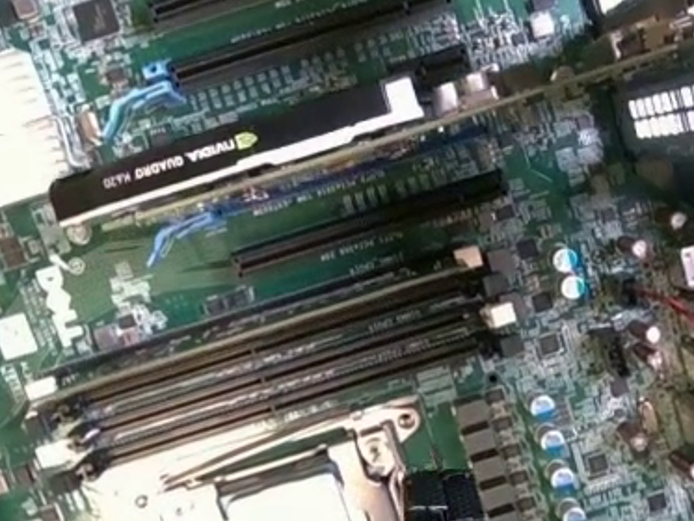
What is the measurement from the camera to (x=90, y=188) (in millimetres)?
172

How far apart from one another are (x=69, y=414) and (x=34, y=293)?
4.2 cm

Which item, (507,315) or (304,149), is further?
(507,315)

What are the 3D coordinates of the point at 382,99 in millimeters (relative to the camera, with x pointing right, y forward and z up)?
(8, 168, 37)

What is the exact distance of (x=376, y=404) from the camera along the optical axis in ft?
0.81

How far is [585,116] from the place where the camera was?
0.776ft

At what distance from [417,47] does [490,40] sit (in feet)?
0.08

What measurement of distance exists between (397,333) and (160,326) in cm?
7.9

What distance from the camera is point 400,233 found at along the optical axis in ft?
0.80

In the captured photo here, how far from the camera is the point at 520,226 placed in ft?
0.79

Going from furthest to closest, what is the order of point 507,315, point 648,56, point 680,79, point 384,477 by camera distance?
1. point 384,477
2. point 507,315
3. point 680,79
4. point 648,56

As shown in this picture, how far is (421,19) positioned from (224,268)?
102 mm

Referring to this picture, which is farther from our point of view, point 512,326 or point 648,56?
point 512,326

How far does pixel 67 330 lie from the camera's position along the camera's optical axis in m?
0.25

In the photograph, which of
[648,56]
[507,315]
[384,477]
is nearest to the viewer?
[648,56]

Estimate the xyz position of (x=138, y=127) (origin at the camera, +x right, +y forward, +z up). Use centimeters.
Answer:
(-6.7, 23.9, 4.3)

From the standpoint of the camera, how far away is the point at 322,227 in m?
0.23

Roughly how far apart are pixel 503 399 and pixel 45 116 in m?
0.17

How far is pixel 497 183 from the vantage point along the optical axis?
0.23m

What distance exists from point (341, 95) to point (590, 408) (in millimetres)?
147

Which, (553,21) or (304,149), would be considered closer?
(304,149)

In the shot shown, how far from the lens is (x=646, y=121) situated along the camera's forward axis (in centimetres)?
21.5

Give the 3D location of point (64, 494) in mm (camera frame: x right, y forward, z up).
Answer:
(-89, 234, -74)
